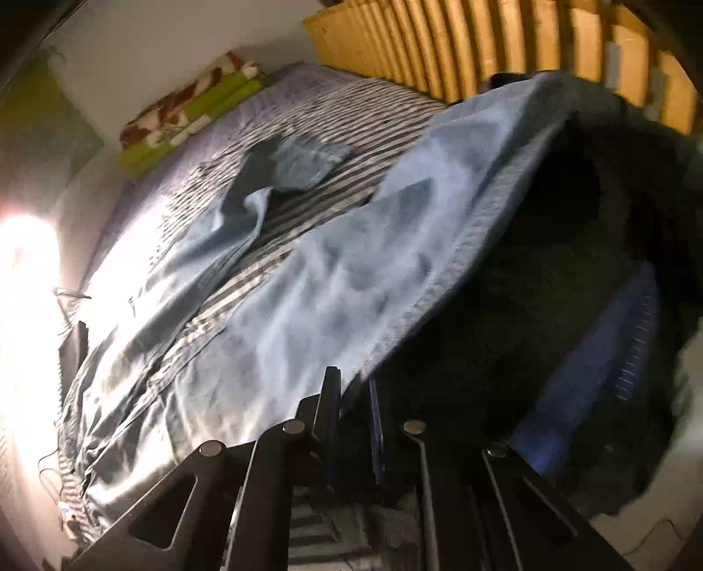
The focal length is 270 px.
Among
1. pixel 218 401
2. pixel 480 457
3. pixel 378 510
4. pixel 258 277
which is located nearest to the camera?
pixel 480 457

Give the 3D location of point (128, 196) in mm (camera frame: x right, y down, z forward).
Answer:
(-1135, -533, 955)

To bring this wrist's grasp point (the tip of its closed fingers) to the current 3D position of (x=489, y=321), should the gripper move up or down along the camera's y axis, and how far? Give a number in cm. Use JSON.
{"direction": "up", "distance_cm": 2.5}

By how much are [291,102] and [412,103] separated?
1.434ft

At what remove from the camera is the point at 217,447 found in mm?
63

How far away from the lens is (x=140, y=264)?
49.3cm

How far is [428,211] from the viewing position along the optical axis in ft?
0.552

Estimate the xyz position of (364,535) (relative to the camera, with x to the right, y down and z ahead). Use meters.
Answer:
(0.008, 0.153, 0.129)

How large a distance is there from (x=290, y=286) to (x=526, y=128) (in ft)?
0.736

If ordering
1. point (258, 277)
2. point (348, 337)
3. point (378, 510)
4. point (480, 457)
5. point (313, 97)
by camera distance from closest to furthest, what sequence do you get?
point (480, 457)
point (378, 510)
point (348, 337)
point (258, 277)
point (313, 97)

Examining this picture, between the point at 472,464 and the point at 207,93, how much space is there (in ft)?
4.779

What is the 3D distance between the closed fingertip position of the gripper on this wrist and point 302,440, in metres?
0.060

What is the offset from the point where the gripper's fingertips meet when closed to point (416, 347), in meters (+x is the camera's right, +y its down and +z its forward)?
(0.035, -0.011, 0.019)

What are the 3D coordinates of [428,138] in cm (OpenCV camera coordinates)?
(6.1, -13.1, 18.4)

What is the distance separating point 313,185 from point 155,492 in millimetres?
390

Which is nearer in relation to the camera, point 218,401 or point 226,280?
point 218,401

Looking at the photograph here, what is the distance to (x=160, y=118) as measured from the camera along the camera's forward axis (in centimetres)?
83.2

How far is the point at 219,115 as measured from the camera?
0.951 m

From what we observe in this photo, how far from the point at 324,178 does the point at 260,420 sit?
1.072ft

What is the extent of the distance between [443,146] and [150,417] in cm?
46.1

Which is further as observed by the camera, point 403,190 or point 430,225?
point 403,190

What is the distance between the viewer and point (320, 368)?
204 mm

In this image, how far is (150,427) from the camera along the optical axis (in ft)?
0.899

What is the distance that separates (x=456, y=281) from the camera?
0.119 metres

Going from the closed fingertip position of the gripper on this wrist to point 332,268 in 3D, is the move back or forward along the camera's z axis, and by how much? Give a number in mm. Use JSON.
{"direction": "forward", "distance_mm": 79}

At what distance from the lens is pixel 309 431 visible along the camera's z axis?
7.5 cm

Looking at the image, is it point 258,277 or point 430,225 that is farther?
point 258,277
